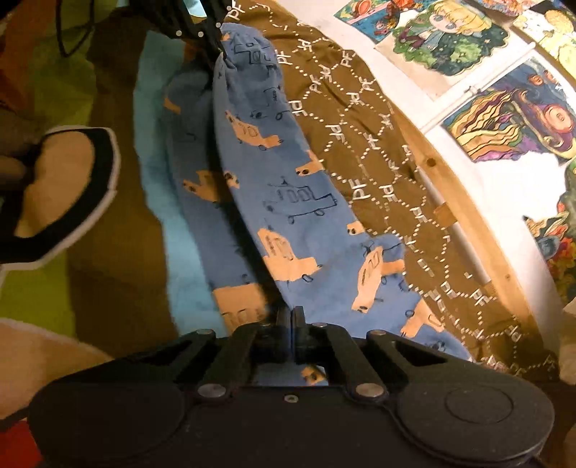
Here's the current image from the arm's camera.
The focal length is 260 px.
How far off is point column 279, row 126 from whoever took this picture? ~30.7 centimeters
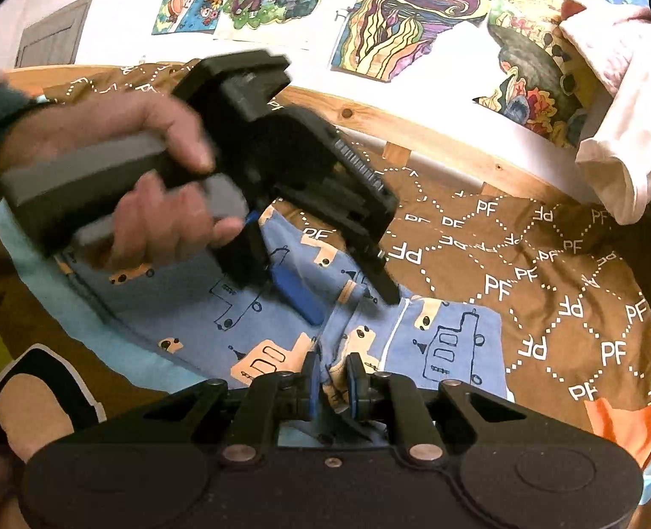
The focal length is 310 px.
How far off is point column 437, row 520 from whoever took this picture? ~3.4 centimeters
